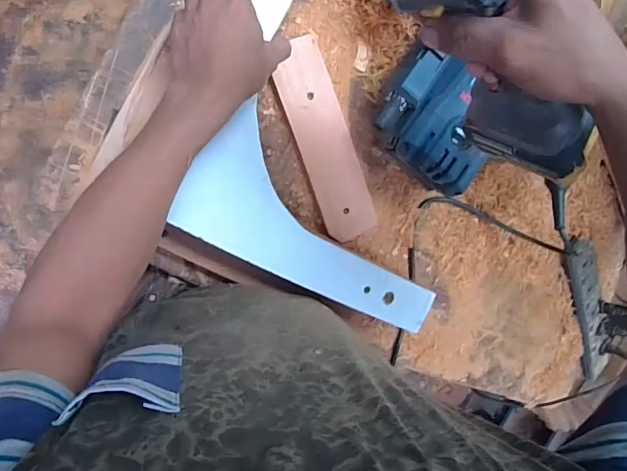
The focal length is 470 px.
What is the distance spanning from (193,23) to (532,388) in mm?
791

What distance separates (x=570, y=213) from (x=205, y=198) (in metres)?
0.56

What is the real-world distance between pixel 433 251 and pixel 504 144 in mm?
286

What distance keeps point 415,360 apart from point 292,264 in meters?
0.28

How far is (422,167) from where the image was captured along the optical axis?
1.596 feet

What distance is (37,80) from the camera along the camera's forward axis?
107.7 cm

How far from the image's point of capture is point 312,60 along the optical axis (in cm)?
49.3

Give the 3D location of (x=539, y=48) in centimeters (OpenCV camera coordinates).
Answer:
(12.0, -8.9, 21.1)

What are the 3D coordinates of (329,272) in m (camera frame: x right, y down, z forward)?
(0.016, 0.038, 0.483)

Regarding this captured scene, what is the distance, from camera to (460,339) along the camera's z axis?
0.66 metres

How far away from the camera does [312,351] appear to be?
35.8 cm

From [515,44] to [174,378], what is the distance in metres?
0.27

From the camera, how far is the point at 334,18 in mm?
506

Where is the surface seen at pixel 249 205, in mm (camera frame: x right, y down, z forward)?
(-60, -28, 439)

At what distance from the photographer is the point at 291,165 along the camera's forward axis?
1.681ft

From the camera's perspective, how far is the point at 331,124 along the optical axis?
1.672 feet

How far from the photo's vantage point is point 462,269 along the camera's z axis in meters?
0.63
